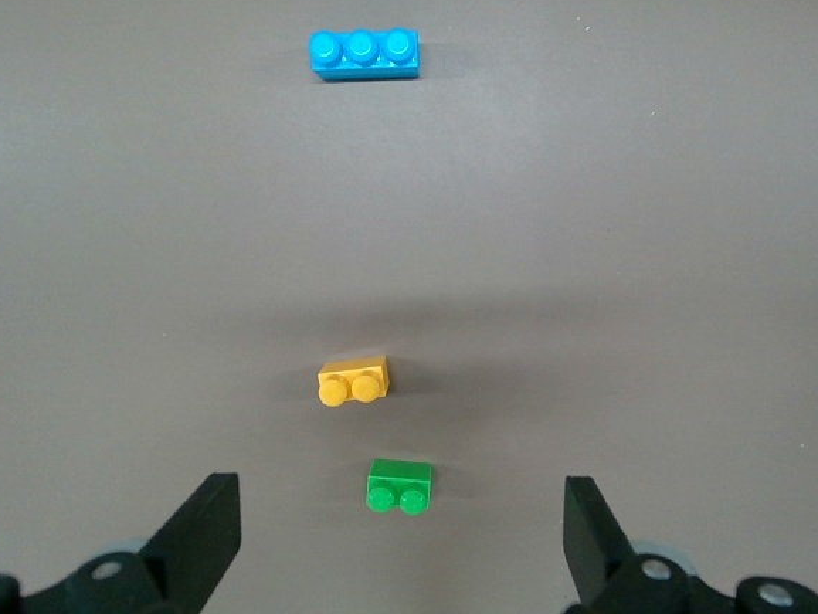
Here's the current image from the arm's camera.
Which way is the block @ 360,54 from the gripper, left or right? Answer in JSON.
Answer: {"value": "left"}
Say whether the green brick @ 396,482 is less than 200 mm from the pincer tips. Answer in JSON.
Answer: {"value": false}
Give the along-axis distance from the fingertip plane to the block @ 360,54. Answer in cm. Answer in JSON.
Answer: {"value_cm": 31.9}
